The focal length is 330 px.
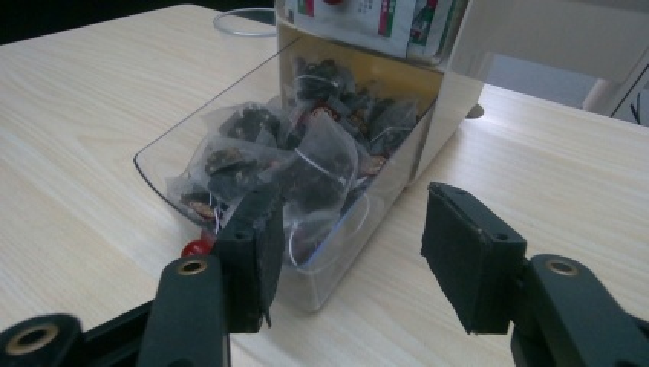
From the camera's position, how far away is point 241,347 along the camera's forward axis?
17.0 centimetres

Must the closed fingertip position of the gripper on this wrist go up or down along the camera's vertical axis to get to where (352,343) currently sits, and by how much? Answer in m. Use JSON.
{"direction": "down", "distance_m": 0.078}

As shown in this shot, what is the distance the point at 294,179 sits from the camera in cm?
20.5

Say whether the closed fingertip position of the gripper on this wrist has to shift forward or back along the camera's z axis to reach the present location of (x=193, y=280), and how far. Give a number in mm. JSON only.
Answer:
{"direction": "back", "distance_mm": 50}

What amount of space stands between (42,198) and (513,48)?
1473mm

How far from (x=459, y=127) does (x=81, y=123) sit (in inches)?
14.48

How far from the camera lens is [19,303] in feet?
0.599

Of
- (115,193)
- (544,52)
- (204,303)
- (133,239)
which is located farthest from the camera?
(544,52)

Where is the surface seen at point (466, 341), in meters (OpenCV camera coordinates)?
(0.076, 0.085, 0.178)

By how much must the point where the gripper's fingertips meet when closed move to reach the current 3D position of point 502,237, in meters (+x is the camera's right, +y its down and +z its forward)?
(0.030, 0.005, -0.041)

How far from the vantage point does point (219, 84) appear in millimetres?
381

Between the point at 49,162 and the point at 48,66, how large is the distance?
21.0cm

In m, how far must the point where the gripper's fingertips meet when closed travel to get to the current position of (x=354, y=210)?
0.049

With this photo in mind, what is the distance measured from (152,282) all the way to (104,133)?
0.178m

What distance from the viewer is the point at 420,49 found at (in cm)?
18.0

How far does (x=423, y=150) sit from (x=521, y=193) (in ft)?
0.361

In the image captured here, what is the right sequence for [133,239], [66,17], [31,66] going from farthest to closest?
[66,17] → [31,66] → [133,239]

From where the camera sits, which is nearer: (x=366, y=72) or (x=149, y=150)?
(x=149, y=150)

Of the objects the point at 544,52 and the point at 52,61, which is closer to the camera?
the point at 52,61

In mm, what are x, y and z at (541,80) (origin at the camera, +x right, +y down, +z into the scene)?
(1020, -484, 1551)

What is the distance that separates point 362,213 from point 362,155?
50 mm

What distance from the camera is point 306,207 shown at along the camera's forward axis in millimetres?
171

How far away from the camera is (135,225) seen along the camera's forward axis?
0.739 feet

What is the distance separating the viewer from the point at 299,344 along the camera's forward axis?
0.173 m

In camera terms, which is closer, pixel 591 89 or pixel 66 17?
pixel 66 17

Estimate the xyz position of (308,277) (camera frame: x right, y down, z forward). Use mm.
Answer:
(-7, 42, 148)

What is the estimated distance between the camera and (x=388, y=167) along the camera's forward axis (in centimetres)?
17.5
